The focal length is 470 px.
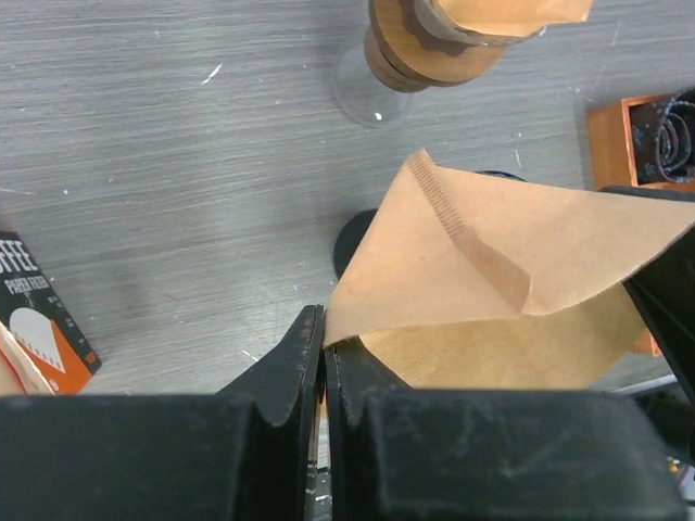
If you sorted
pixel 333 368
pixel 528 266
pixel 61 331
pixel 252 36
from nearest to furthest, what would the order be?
pixel 333 368 → pixel 528 266 → pixel 61 331 → pixel 252 36

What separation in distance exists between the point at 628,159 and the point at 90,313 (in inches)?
20.56

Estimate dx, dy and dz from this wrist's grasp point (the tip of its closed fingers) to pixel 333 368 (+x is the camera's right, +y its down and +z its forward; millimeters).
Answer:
(6, 3, -55)

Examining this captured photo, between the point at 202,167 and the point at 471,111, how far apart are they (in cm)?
27.0

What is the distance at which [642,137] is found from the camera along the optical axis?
1.511 ft

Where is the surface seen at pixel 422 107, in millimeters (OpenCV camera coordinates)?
(73, -149, 462)

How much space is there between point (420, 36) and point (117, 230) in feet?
0.93

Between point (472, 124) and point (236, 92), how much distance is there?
0.768ft

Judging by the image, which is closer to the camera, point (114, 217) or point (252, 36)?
point (114, 217)

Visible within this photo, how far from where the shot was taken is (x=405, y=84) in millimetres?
353

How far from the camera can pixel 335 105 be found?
1.438 ft

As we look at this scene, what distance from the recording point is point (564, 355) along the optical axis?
154 mm

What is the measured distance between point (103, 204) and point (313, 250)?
7.28 inches

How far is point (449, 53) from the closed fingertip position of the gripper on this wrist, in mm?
235

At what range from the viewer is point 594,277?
10.5cm

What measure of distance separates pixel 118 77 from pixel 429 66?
0.854ft

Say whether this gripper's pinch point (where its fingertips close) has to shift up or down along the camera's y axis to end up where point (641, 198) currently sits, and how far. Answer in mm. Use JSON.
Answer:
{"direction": "up", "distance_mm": 36}

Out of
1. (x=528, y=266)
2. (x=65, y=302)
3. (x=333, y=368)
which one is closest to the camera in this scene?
(x=333, y=368)

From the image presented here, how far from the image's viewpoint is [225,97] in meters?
0.41

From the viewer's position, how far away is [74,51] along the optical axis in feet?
1.24

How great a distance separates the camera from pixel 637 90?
531mm

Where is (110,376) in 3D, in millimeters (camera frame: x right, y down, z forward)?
(-204, 99, 392)

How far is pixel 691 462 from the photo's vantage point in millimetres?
470

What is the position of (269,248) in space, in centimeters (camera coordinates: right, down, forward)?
(-7.1, -1.1, 42.6)

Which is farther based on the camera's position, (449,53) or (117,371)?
(117,371)

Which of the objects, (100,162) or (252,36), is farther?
(252,36)

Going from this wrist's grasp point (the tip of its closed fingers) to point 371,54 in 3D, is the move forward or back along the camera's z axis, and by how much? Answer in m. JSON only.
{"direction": "forward", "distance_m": 0.200}
